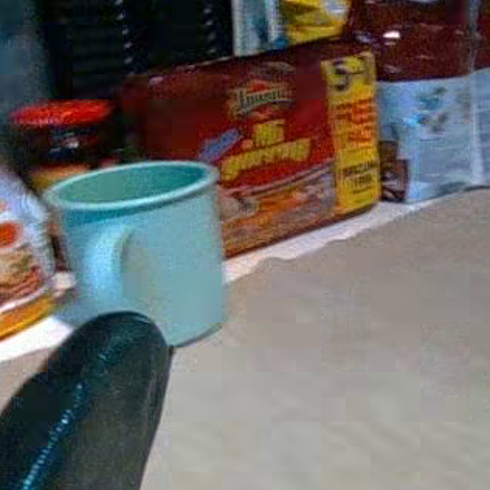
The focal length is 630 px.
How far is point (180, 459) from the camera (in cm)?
24.5
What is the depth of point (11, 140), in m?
0.413
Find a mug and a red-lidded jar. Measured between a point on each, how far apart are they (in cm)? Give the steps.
Mug: at (143, 250), depth: about 29.4 cm
Red-lidded jar: at (56, 134), depth: about 39.7 cm
Gap across the image: about 11.6 cm
Depth gap = 39.7 - 29.4 = 10.3 cm
Straight-line distance = sqrt(gap across the image^2 + depth gap^2) = sqrt(11.6^2 + 10.3^2) = 15.5 cm
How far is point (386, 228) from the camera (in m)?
0.457
